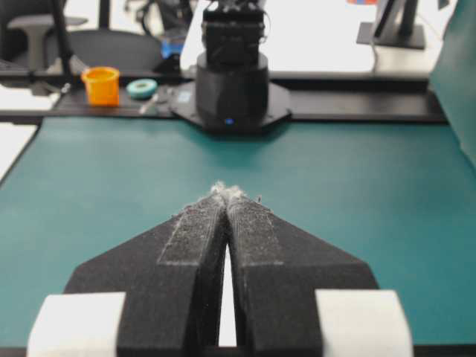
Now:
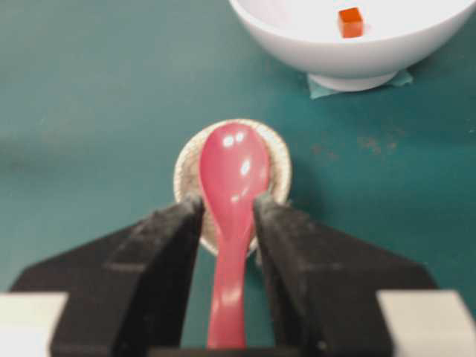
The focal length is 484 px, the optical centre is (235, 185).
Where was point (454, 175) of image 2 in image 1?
out of view
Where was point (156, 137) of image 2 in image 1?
out of view
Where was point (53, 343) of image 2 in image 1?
on the gripper
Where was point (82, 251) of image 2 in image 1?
on the gripper
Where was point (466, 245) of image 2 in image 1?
out of view
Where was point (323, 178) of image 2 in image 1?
out of view
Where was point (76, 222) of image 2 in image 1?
out of view
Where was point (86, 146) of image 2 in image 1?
out of view
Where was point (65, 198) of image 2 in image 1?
out of view
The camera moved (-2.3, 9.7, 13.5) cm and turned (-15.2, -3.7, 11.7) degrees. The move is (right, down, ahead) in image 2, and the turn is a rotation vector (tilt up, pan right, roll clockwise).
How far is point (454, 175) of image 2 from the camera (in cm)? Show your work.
Same point in image 1: out of view, so can't triangulate
Depth ≈ 27.0 cm
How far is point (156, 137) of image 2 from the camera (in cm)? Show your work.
Same point in image 1: out of view, so can't triangulate
Depth ≈ 33.3 cm
